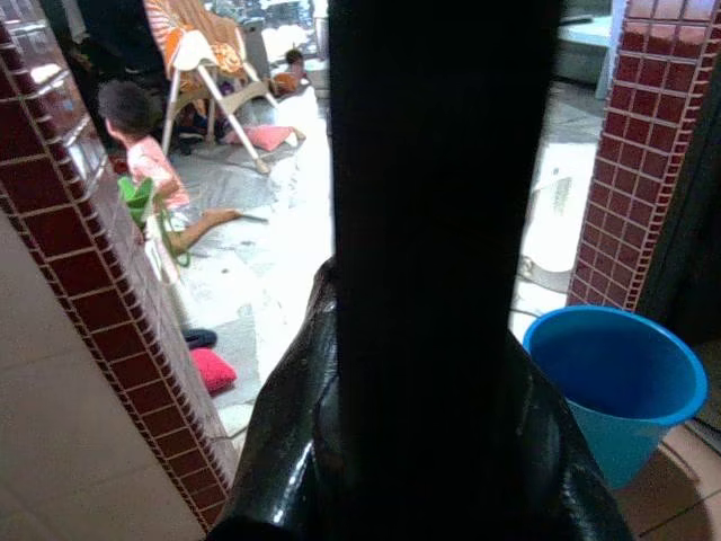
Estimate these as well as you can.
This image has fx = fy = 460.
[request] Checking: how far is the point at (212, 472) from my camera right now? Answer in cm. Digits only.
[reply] 74.6
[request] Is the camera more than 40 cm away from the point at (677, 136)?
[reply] Yes
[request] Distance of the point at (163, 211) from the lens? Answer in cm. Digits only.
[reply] 117.3
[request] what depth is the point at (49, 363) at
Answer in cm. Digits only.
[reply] 55.5
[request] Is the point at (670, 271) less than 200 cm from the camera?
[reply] Yes
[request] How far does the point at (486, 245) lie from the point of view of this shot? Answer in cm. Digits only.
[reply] 5.8
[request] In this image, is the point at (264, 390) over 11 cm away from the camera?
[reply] No
